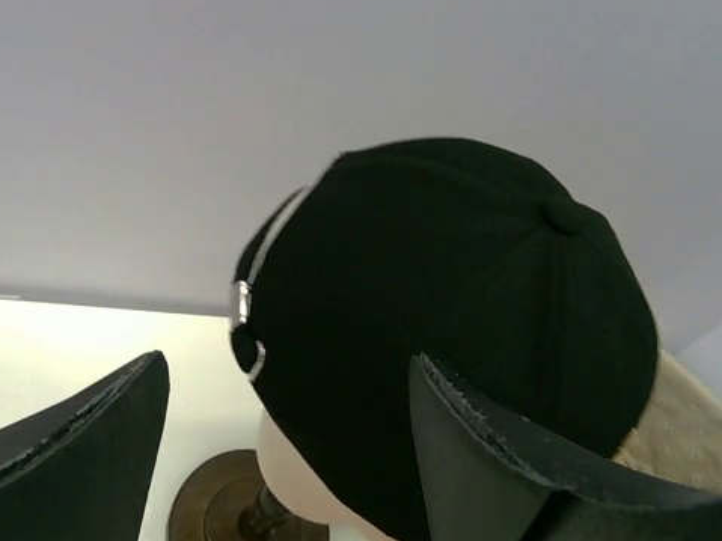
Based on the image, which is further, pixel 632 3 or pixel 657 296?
pixel 657 296

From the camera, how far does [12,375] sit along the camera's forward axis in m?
0.54

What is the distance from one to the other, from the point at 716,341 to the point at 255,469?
0.77 m

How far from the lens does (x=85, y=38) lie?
15.72 inches

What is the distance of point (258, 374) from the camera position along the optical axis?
25.4 centimetres

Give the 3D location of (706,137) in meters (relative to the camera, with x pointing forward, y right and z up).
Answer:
(0.606, 0.333, 0.128)

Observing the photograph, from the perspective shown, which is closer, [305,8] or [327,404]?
[327,404]

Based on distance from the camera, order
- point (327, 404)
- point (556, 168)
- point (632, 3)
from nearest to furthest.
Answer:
point (327, 404)
point (632, 3)
point (556, 168)

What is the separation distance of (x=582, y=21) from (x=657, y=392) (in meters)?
0.43

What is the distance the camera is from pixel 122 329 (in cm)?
62.0

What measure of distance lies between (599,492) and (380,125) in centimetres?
47.1

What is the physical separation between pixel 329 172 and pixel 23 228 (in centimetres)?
40.4

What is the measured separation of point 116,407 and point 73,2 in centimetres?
36.8

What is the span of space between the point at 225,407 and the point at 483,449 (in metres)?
0.56

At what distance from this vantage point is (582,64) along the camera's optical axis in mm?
504

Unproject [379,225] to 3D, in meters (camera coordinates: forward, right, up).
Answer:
(0.226, 0.006, 0.017)

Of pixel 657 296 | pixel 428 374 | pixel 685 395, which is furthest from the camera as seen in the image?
pixel 657 296

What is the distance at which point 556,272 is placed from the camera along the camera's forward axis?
21.7 centimetres

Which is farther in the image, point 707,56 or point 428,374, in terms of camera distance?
point 707,56

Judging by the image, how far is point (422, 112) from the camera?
512 millimetres

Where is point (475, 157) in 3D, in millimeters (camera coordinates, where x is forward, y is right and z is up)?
(245, 45, 45)

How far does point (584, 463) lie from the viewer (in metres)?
0.08

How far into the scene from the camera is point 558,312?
213mm
